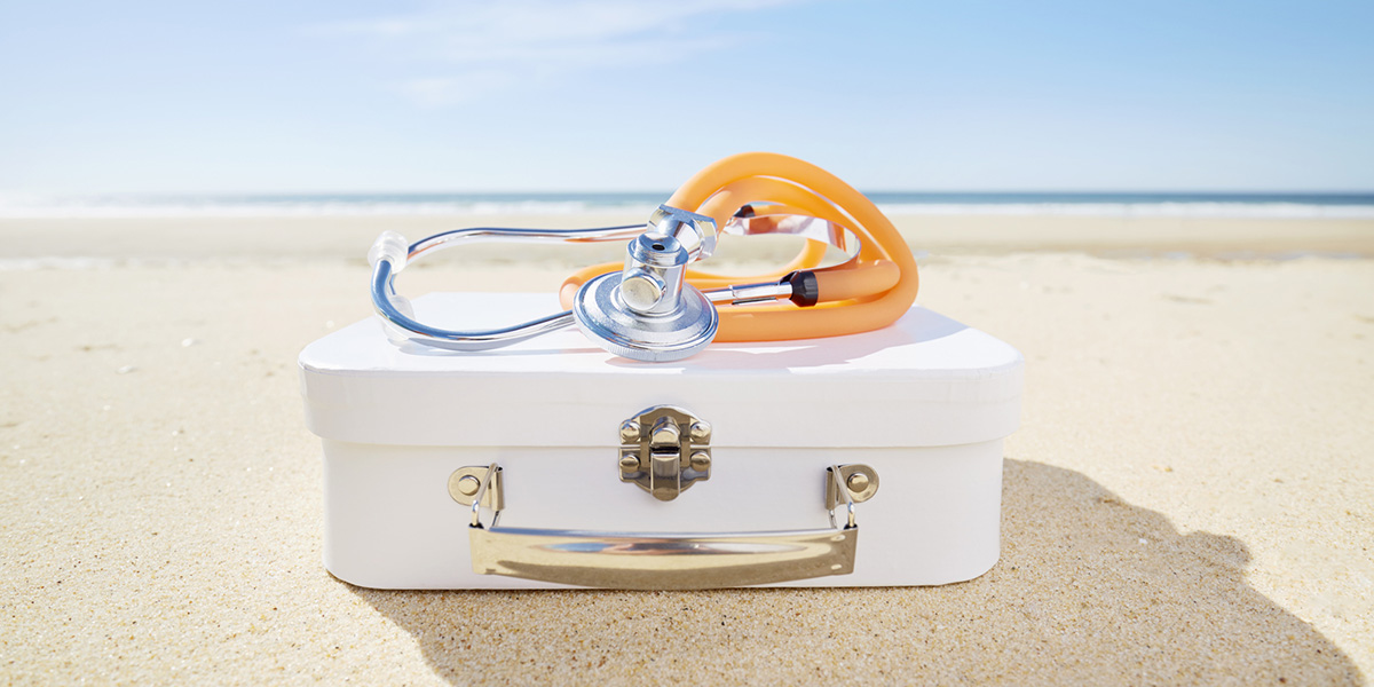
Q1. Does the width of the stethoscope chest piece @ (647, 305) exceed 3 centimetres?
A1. Yep.

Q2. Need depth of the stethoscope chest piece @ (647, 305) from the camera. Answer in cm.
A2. That's 28.6 centimetres.

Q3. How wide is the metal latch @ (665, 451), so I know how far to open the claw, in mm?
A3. Close to 29 millimetres.

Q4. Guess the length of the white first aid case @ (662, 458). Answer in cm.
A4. Best guess, 20.5 centimetres.

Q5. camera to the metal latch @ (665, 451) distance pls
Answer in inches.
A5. 10.9 inches from the camera.

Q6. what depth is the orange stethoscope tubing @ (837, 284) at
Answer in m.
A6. 0.333 metres or so.

